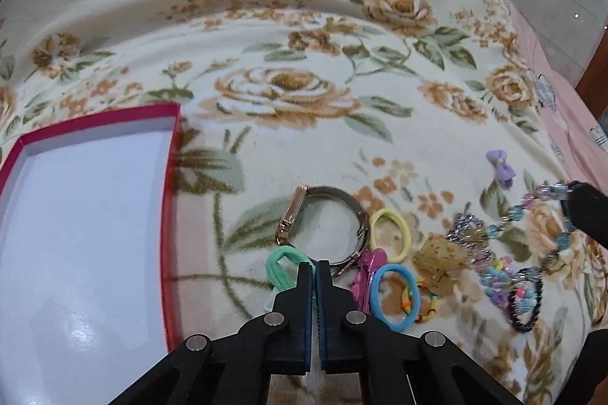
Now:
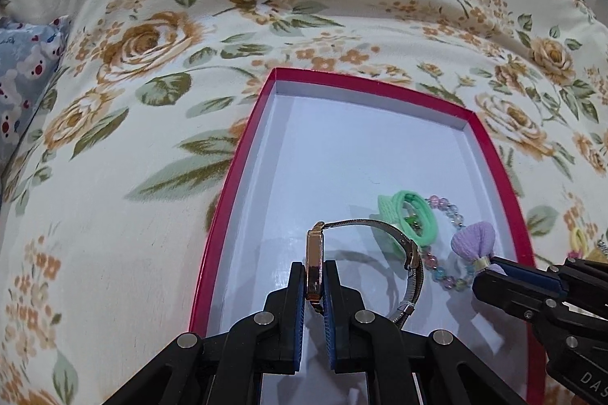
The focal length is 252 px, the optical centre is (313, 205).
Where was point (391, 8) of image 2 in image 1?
[171, 14]
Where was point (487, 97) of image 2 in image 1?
[239, 73]
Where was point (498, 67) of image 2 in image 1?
[294, 34]
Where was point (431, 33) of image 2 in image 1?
[214, 24]
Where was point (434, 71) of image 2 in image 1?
[179, 69]
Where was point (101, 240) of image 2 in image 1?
out of view
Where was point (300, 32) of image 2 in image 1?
[78, 76]
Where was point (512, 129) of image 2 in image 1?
[265, 100]
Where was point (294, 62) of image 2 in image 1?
[57, 114]
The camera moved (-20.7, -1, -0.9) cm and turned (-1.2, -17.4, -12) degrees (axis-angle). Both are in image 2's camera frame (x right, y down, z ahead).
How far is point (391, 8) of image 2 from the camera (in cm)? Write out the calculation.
Match in image 1: (171, 14)
Lens distortion: too large to triangulate
Depth by eye ≈ 31.6 cm
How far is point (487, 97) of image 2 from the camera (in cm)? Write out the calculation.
Match in image 1: (239, 73)
Lens distortion: too large to triangulate
Depth by eye ≈ 25.9 cm
